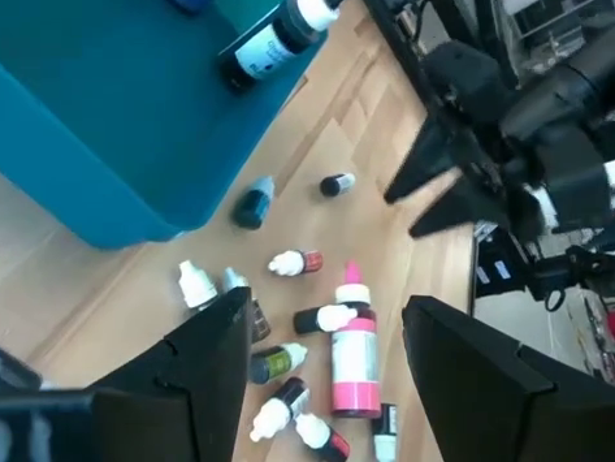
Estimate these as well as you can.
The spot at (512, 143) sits 30 centimeters from the camera.
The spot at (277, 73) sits 33 centimeters from the camera.
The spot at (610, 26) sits 29 centimeters from the camera.
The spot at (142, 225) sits 18 centimeters from the camera.
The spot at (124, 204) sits 17 centimeters from the camera.
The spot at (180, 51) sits 31 centimeters from the camera.
